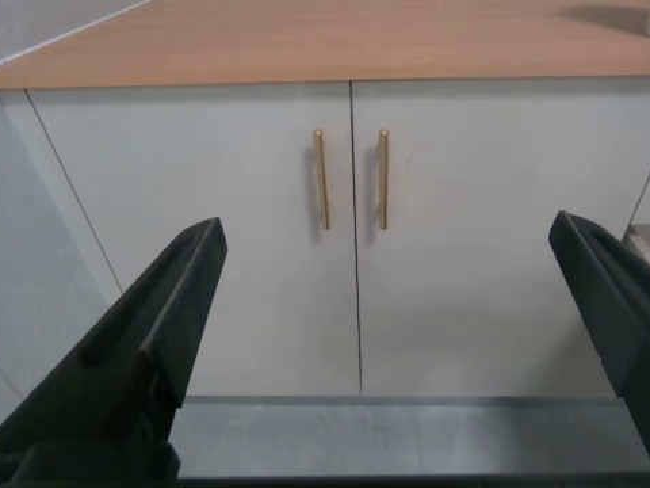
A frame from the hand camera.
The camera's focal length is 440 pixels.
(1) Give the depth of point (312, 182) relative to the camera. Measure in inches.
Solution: approximately 24.0 in
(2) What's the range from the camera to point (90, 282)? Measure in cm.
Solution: approximately 74.9 cm
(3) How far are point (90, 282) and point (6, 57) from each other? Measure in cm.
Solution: approximately 34.5 cm
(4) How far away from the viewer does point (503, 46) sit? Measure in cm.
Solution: approximately 55.1 cm
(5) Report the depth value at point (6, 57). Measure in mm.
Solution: approximately 590 mm
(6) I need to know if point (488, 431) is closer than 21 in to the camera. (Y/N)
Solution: N
